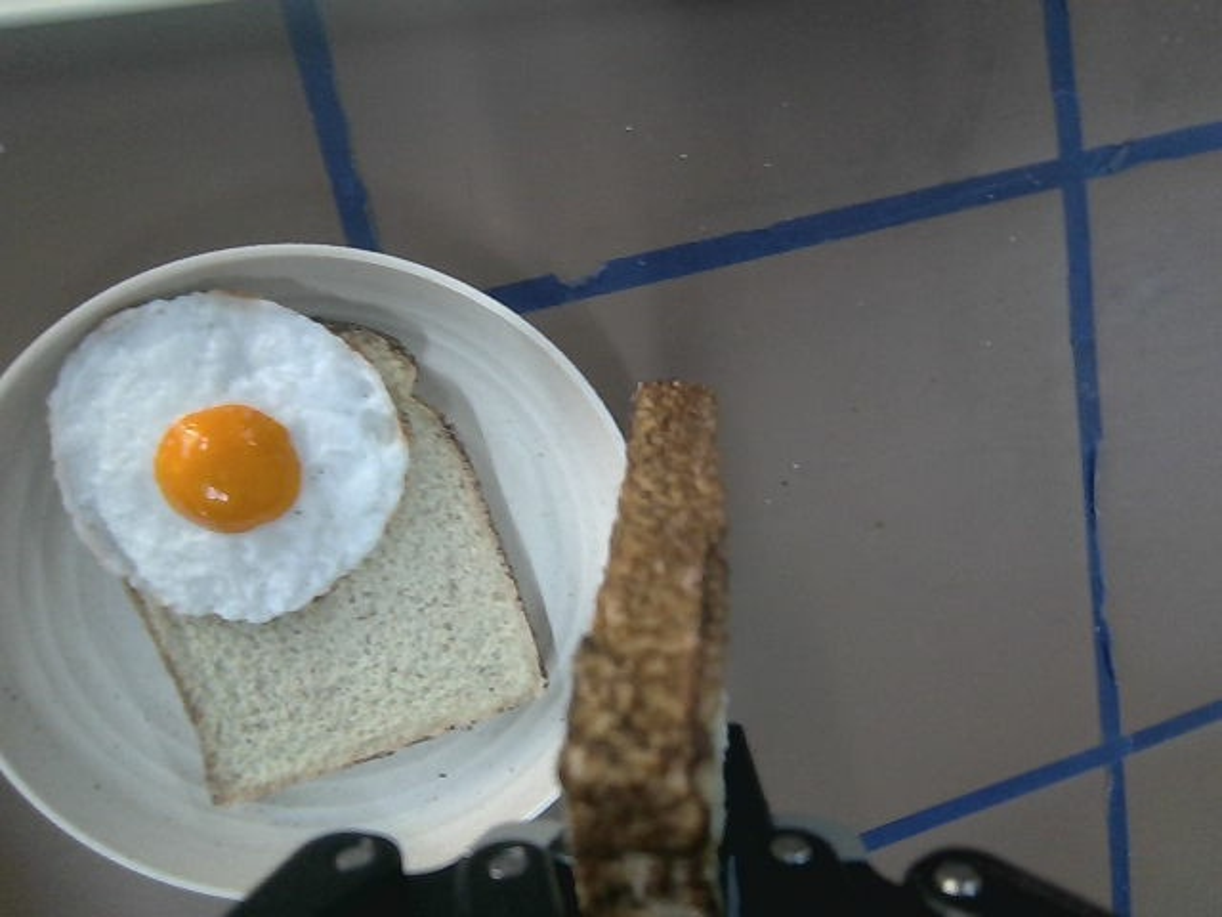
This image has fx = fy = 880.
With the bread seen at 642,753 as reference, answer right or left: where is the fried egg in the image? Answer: left
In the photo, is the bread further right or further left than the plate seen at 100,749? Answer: right
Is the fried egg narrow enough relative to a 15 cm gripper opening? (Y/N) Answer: Y
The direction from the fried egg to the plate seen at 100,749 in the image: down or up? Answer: down
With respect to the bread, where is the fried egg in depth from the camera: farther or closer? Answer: farther
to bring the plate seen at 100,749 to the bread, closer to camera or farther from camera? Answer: closer
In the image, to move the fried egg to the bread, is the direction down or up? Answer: down
